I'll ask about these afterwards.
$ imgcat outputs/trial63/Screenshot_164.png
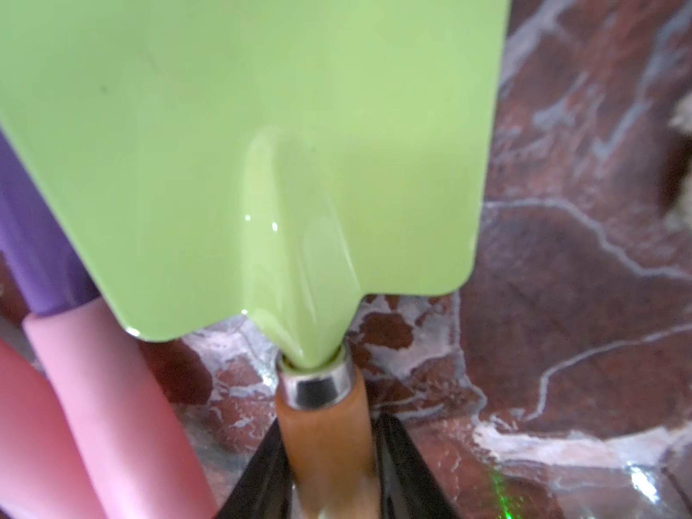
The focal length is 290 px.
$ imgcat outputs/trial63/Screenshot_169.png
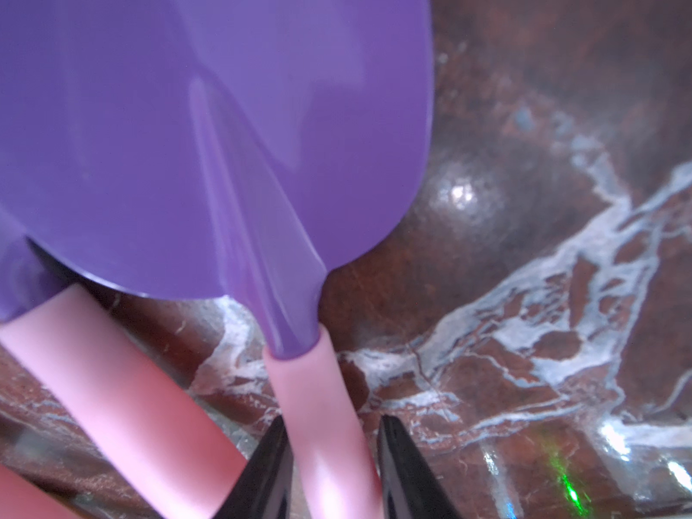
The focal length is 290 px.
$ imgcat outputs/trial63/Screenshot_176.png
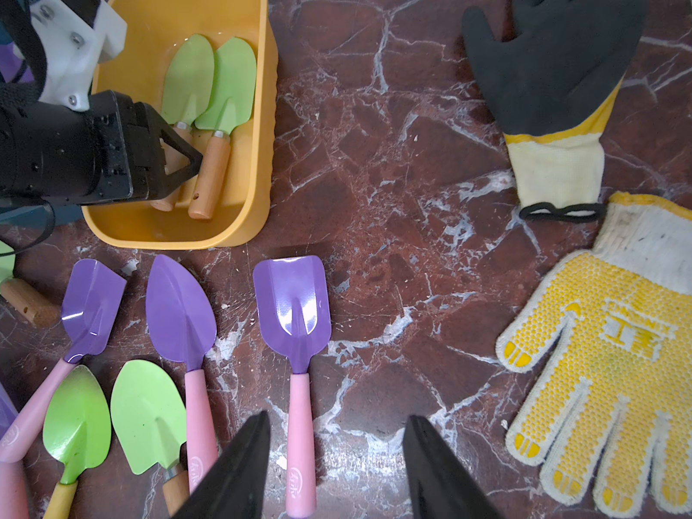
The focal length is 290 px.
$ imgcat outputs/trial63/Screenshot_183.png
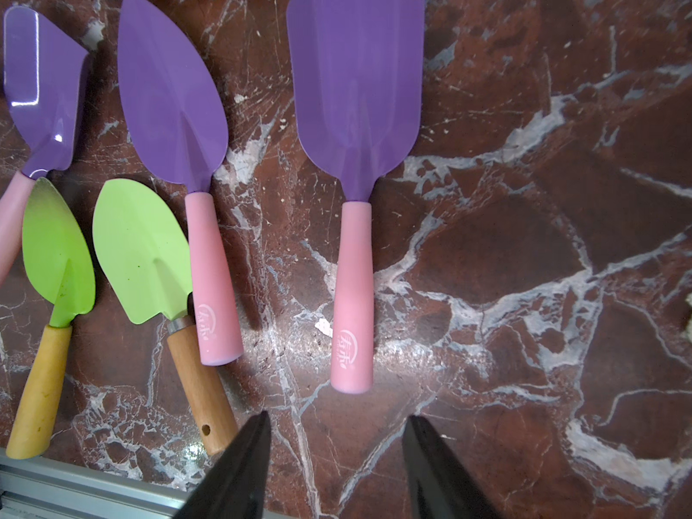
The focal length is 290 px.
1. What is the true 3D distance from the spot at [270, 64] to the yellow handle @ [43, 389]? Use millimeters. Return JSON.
{"value_mm": 292}
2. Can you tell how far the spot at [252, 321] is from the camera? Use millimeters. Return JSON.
{"value_mm": 208}
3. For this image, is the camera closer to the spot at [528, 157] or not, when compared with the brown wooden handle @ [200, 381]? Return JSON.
{"value": true}
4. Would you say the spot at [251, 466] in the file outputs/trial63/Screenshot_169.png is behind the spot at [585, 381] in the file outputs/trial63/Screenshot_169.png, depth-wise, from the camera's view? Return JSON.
{"value": false}
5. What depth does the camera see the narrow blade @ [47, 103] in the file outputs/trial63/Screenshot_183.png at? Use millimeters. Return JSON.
{"value_mm": 203}
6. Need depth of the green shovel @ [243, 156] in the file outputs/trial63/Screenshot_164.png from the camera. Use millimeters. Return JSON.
{"value_mm": 54}
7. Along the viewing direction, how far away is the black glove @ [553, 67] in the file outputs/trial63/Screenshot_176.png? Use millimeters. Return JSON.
{"value_mm": 254}
